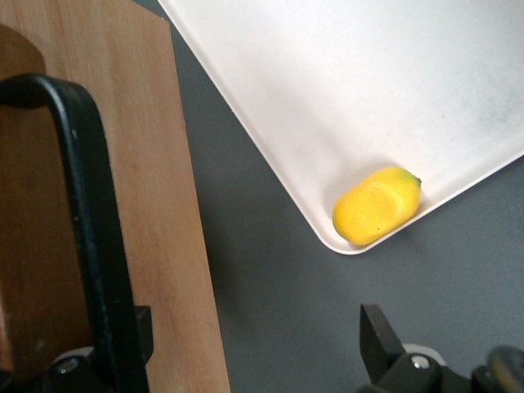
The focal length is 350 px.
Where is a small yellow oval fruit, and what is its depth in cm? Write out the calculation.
Location: (383, 201)
Endpoints: (339, 233), (417, 177)
Apparent size = sqrt((417 - 339)**2 + (233 - 177)**2) = 96 px
Physical size ~ 8.0 cm
Distance = focal length * physical size / apparent size = 350 * 8.0 / 96 = 29.2 cm
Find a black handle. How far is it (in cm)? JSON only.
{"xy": [118, 362], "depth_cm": 10.9}
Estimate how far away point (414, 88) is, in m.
0.310
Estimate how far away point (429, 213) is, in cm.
31.8
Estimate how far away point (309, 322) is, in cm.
37.2
